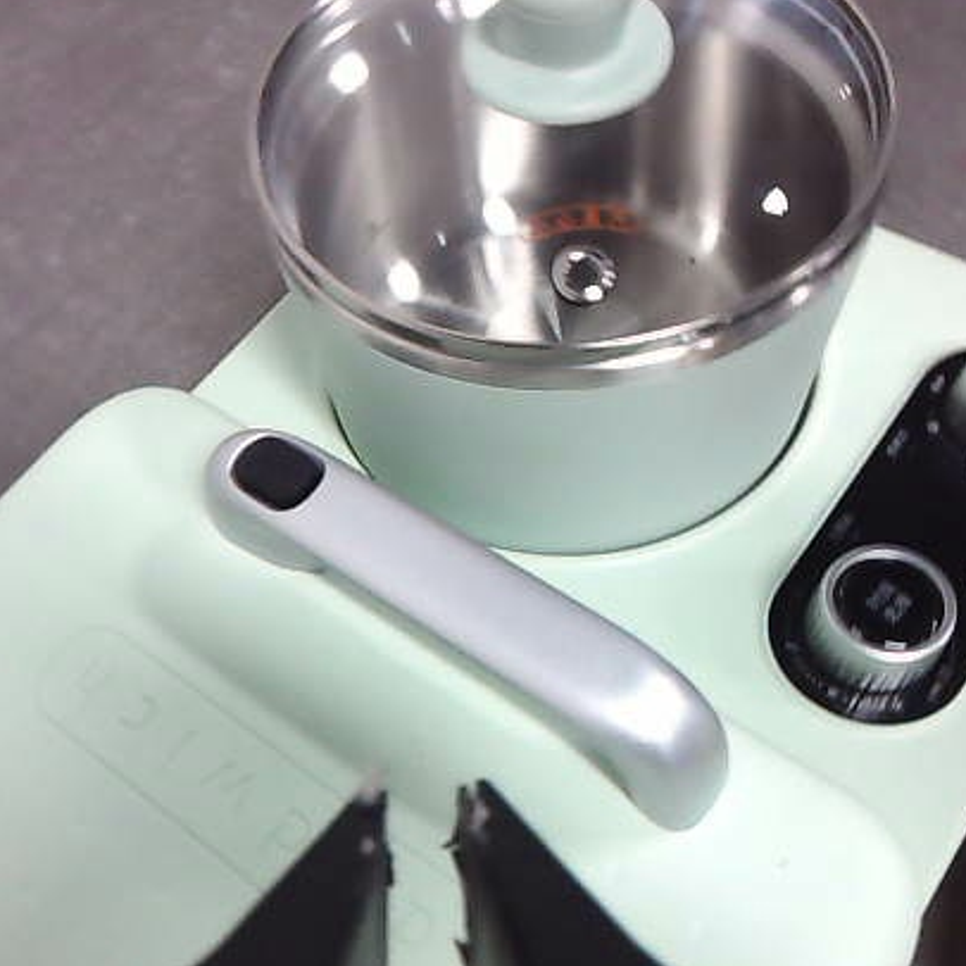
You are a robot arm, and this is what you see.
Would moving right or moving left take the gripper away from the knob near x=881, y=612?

Left

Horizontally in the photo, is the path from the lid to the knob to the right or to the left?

Right

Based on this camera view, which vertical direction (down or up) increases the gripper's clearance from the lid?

Down

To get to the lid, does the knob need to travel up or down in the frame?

Up

